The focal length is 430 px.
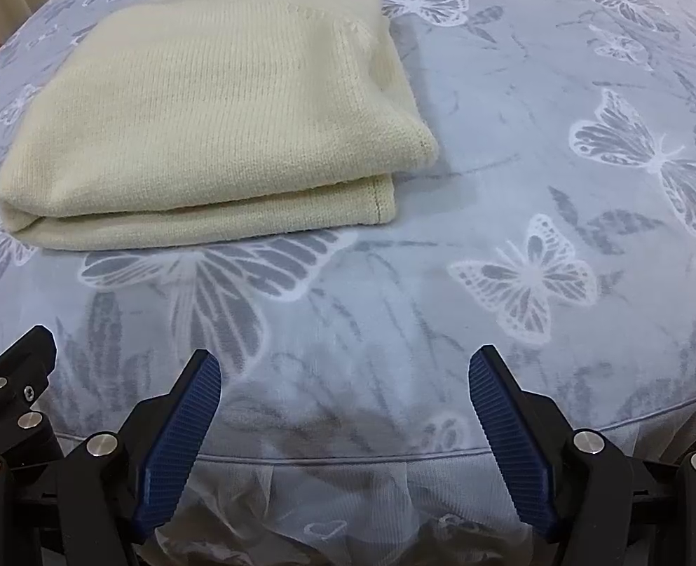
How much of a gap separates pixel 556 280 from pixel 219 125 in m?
0.18

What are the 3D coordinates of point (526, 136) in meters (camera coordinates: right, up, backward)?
(0.111, 0.089, -0.243)

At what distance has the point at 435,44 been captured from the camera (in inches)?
12.00

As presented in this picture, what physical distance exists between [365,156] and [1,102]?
1.550 feet

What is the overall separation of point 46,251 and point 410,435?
0.24 meters

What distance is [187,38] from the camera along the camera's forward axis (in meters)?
0.21

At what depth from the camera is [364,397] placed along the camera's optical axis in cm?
18.3

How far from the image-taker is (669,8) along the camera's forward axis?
353mm

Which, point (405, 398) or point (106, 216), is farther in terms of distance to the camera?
point (106, 216)

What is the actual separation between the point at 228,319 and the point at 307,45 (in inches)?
5.78

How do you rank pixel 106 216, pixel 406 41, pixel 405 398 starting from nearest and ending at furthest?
pixel 405 398 → pixel 106 216 → pixel 406 41

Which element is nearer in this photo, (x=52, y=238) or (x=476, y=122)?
(x=52, y=238)

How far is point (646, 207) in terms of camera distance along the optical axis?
209 mm

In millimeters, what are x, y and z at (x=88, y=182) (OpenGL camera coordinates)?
(-132, 49, -190)

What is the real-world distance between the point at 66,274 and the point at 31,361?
129 mm

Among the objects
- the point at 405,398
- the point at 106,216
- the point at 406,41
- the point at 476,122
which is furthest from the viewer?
the point at 406,41

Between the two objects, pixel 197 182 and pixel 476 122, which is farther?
pixel 476 122

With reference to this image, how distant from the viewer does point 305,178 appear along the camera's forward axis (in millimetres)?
188

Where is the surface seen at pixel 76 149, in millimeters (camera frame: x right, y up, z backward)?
(-145, 69, -192)

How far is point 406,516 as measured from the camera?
18.5 cm

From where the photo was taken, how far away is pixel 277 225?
0.694 ft

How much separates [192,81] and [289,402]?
0.546 ft

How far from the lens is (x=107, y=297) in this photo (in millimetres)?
211
